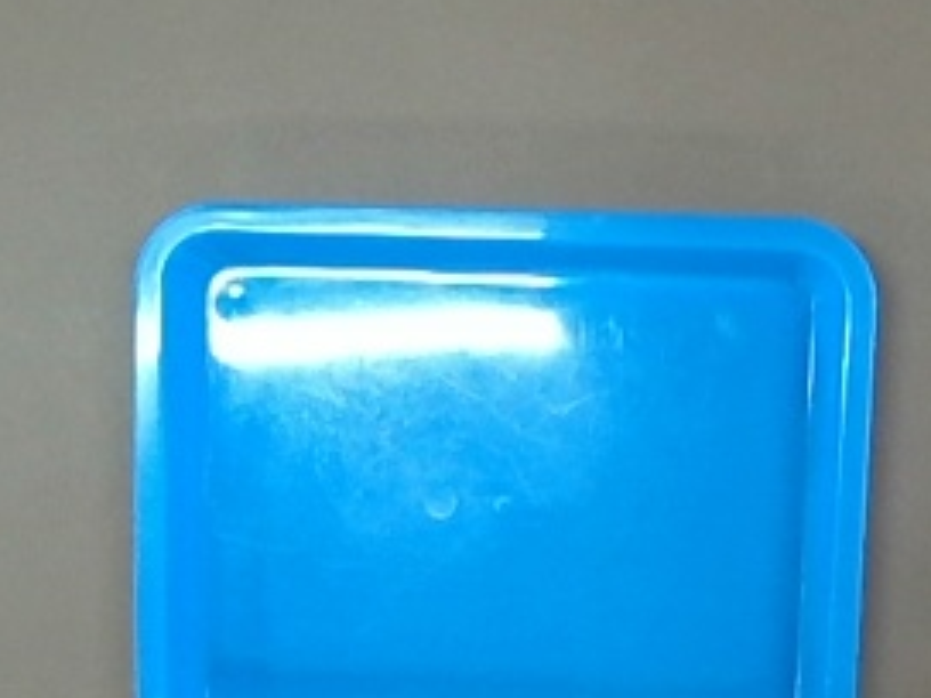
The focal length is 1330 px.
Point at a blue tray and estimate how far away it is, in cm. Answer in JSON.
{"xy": [504, 484], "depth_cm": 62.2}
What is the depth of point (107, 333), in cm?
62.2
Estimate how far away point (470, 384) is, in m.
0.62
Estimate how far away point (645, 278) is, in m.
0.61
